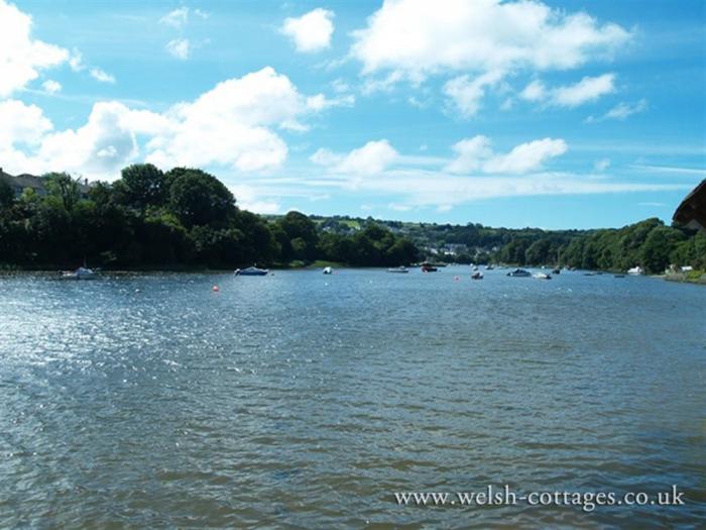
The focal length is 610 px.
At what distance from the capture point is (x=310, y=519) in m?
9.29

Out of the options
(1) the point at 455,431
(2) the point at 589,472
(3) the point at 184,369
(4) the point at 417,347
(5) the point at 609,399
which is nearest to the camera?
(2) the point at 589,472

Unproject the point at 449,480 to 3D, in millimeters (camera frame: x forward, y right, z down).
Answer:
(11047, 1750, 3904)

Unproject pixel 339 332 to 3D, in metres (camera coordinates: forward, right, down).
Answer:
(34.19, -0.77, 3.80)

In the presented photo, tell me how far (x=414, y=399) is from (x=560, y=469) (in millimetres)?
6191

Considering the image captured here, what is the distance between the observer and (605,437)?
45.5 ft

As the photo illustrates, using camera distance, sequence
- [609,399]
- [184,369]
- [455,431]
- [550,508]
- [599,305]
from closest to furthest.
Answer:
[550,508], [455,431], [609,399], [184,369], [599,305]

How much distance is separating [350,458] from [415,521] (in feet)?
9.91

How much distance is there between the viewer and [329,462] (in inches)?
468

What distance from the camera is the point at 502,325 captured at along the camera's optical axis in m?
40.2

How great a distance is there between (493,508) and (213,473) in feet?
16.5

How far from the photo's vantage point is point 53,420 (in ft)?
48.1

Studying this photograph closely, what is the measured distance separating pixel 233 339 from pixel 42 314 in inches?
717

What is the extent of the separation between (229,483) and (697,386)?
1626 cm

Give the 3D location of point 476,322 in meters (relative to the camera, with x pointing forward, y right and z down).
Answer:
(42.03, 8.54, 3.97)

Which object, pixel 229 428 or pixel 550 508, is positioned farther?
pixel 229 428

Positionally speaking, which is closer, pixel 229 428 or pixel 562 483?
pixel 562 483

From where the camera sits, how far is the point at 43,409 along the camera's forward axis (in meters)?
15.7

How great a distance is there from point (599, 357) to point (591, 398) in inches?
361

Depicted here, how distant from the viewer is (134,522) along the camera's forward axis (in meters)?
9.12

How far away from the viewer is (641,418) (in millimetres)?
15664

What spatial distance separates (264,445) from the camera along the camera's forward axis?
12914 mm

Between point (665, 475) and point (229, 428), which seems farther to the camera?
point (229, 428)
